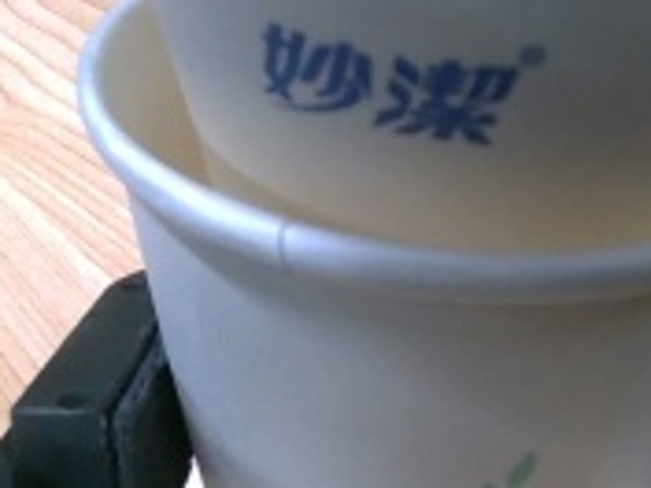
Between pixel x=327, y=434 and pixel x=127, y=319, the one that lies farther from the camera is pixel x=127, y=319.
In the depth comparison of pixel x=123, y=323 and pixel x=623, y=293, the closer one is pixel x=623, y=293.
The picture puts pixel x=308, y=467 at a depth of 64 mm.
Pixel x=138, y=356 lies at roughly 77 mm from the camera.
